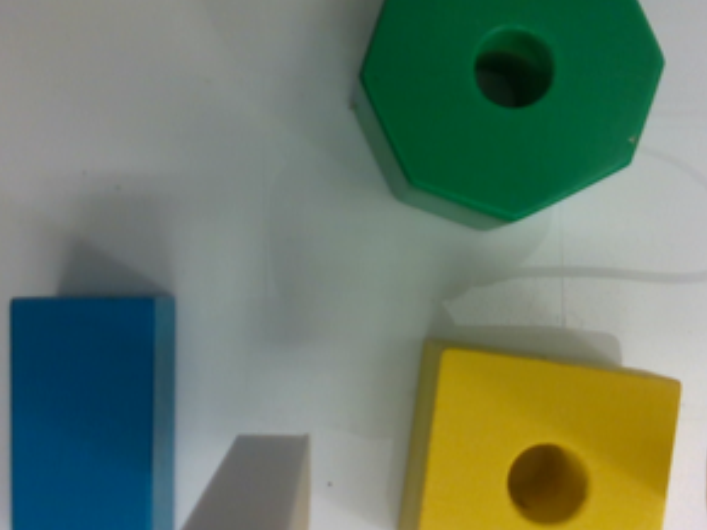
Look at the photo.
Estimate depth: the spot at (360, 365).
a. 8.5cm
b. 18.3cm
b
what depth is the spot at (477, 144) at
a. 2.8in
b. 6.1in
b
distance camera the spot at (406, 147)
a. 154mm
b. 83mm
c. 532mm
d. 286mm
a
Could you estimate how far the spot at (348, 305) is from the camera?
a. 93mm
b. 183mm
b
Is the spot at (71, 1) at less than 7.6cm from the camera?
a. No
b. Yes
a
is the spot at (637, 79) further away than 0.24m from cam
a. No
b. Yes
a
